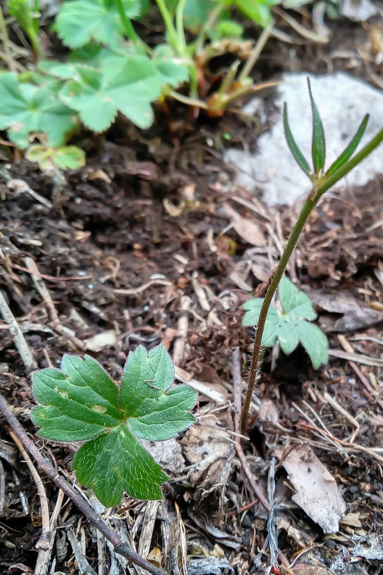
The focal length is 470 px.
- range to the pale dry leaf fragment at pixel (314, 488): 14.1 centimeters.
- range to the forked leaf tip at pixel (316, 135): 10.2 centimeters.
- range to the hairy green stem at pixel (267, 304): 12.1 centimeters.
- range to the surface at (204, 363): 16.5 centimeters.
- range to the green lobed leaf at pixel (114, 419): 12.6 centimeters.
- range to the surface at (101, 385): 12.6 centimeters.
